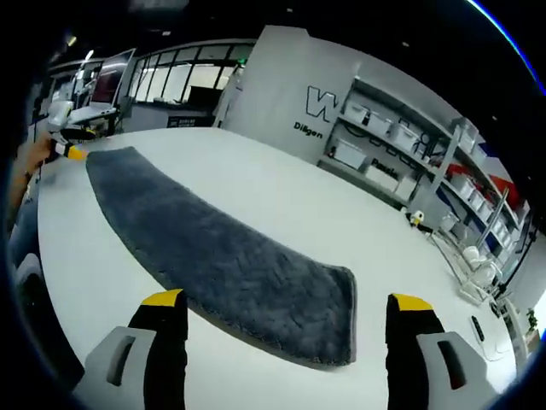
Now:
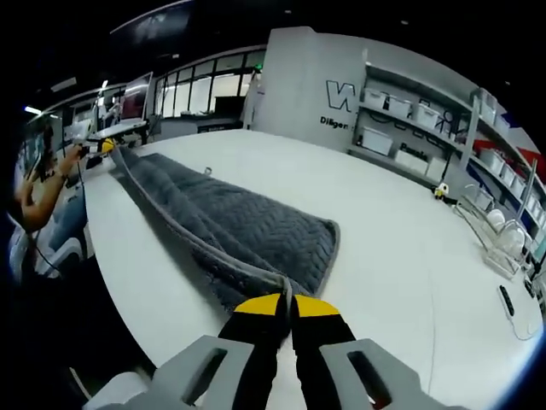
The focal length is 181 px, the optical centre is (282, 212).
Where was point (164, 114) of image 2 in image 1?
[137, 98]
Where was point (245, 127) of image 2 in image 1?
[217, 123]
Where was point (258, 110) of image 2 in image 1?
[233, 107]
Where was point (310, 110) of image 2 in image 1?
[286, 114]
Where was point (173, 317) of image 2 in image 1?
out of view
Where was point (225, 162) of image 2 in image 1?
[205, 176]
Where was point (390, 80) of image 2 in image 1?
[375, 96]
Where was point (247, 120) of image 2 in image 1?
[220, 116]
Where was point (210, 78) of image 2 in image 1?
[190, 65]
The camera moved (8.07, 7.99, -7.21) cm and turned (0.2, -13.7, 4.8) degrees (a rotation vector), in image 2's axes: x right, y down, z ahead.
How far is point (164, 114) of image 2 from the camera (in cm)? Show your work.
In image 1: (137, 98)
Lens distortion: too large to triangulate
Estimated depth ≈ 471.3 cm
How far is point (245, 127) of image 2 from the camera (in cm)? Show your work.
In image 1: (217, 123)
Lens distortion: too large to triangulate
Estimated depth ≈ 262.0 cm
